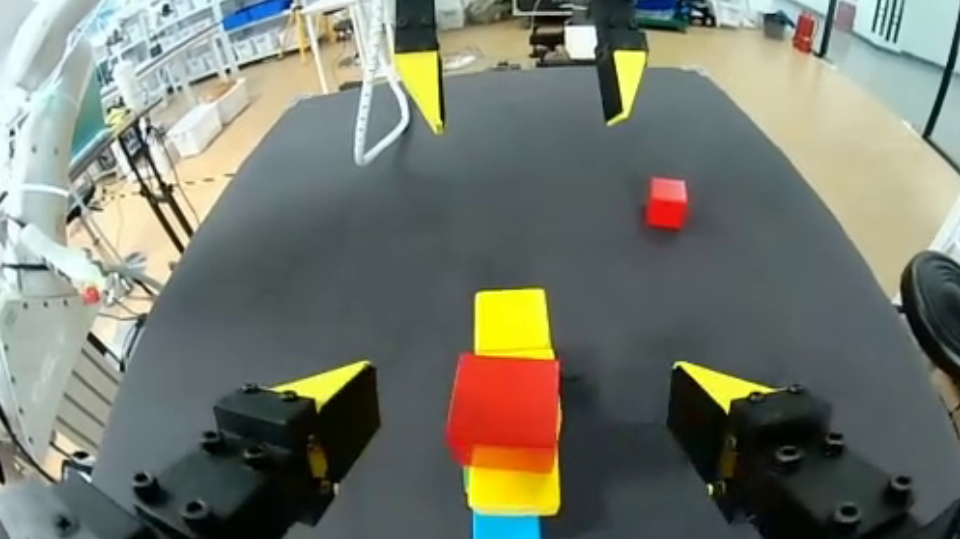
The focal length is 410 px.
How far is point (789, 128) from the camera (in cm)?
203.7
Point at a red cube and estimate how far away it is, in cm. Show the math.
Pixel: (669, 192)
Edges: (667, 178), (667, 228)
Size in pixels = 228 - 178 = 50 px
Physical size ~ 4.2 cm
Distance = focal length * physical size / size in pixels = 410 * 4.2 / 50 = 34.4 cm
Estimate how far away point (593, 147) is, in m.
0.423
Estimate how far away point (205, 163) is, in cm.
202.0
